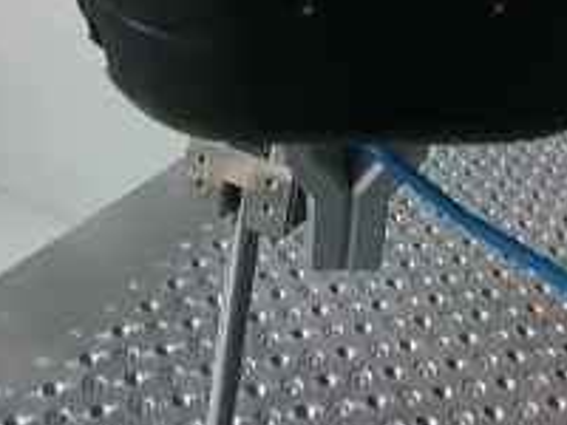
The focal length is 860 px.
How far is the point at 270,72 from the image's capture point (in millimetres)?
86

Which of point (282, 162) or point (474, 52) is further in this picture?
point (282, 162)

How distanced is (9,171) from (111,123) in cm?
30.0

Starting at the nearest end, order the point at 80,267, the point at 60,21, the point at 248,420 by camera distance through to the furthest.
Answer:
the point at 248,420 → the point at 80,267 → the point at 60,21

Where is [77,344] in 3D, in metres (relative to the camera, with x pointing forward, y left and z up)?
(0.329, 0.078, -0.050)

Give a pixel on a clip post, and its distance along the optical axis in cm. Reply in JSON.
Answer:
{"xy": [236, 262], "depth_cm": 23.0}

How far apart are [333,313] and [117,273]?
0.095 metres

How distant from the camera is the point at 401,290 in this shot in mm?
392

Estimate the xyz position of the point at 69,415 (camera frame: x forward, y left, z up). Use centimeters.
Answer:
(29.8, 7.4, -7.0)

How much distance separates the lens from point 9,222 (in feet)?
5.596

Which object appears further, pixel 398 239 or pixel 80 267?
pixel 398 239

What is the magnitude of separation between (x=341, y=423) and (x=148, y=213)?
0.160m

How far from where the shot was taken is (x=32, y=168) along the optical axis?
65.89 inches

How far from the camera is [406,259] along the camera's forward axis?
418mm

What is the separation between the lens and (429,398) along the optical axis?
0.331 meters

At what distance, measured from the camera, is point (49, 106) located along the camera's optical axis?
158.2cm

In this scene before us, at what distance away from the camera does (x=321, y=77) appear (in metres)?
0.087

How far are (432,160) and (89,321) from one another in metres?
0.258
